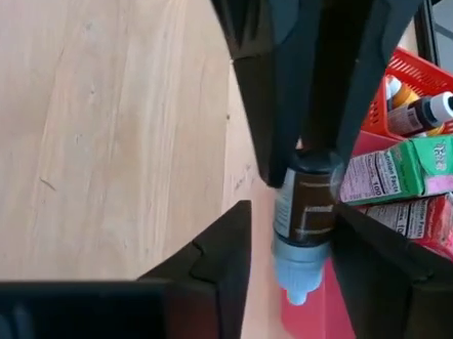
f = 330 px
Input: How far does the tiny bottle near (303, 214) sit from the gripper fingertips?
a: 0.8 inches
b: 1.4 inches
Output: a
